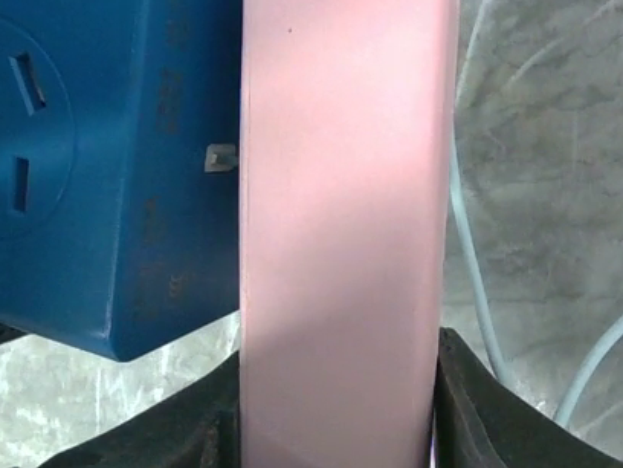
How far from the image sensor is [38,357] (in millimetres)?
300

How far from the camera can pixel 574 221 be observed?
16.1 cm

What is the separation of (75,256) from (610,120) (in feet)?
0.407

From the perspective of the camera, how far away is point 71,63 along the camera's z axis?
0.301ft

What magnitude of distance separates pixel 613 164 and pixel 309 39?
100 millimetres

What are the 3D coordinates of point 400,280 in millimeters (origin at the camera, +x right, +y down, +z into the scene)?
(12, 6, 90)

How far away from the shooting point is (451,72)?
0.087 m

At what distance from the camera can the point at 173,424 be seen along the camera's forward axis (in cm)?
9.0

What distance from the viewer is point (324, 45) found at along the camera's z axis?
0.088 metres

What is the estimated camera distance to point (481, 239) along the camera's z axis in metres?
0.176

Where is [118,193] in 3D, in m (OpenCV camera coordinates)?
(-0.025, -0.005, 0.091)

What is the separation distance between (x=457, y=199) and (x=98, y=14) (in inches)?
4.49

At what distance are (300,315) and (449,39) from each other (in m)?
0.042

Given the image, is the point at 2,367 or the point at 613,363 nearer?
the point at 613,363

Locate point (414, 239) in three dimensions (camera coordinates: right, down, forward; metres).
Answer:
(0.014, 0.001, 0.089)

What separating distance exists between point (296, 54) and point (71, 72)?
0.030m

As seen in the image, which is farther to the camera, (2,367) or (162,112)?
(2,367)

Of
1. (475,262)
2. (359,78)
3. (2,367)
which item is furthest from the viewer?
(2,367)

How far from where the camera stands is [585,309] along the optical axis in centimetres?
16.0

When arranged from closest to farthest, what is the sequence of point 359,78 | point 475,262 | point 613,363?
1. point 359,78
2. point 613,363
3. point 475,262

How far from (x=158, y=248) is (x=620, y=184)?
0.112 m

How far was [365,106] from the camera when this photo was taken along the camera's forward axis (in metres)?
0.087

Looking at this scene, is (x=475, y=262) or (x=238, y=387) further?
(x=475, y=262)
